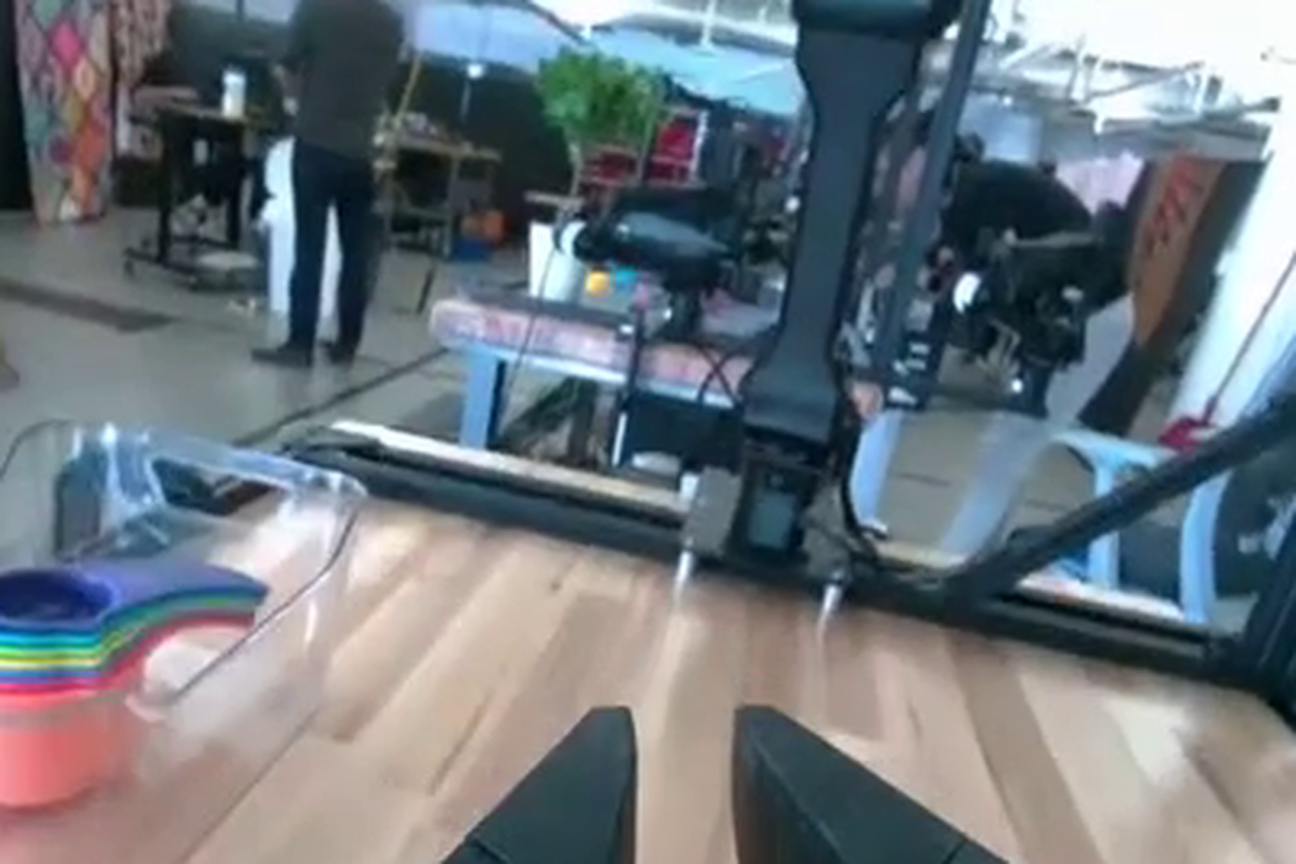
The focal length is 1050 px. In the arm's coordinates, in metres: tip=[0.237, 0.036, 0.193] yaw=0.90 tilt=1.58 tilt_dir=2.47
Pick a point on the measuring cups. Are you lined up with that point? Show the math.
Measuring cups: pixel (46, 672)
Going straight down, the gripper lands: below the picture
Gap right in the picture ≈ -0.189 m
Gap up in the picture ≈ 0.245 m
Picture right, in the arm's axes = (cos(yaw), sin(yaw)) = (cos(0.90), sin(0.90)) = (0.622, 0.783)
Picture up, in the arm's axes = (-sin(yaw), cos(yaw)) = (-0.783, 0.622)
Move = gap right × picture right + gap up × picture up = -0.189 × (0.622, 0.783) + 0.245 × (-0.783, 0.622) = (-0.309, 0.004) m
Target = tip + move = (0.237, 0.036) + (-0.309, 0.004) = (-0.072, 0.040) m
Length of the move = √((-0.309)² + 0.004²) = 0.309 m
Lined up (within 0.02 m)? 0.309 ≥ 0.02, so no
